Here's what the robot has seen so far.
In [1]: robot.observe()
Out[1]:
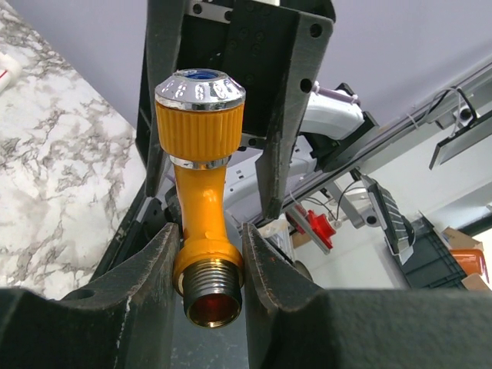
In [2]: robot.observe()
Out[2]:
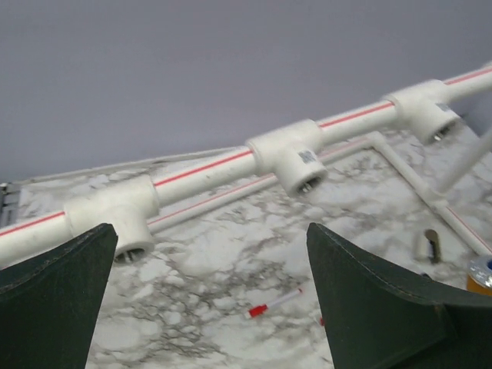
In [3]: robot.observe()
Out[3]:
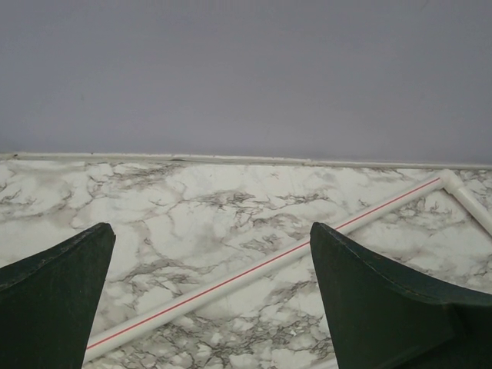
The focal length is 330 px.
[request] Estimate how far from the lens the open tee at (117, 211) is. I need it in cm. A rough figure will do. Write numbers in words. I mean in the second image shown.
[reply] Twenty-two centimetres
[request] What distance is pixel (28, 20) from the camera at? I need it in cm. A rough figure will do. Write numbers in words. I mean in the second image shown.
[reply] Forty-seven centimetres
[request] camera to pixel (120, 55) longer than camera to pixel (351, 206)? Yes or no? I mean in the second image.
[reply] No
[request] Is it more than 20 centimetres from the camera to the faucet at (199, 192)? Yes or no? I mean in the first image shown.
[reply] No
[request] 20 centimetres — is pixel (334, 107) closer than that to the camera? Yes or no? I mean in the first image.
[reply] No
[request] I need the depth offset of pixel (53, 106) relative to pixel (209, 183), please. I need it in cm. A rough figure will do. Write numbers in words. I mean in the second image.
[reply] Thirty-three centimetres
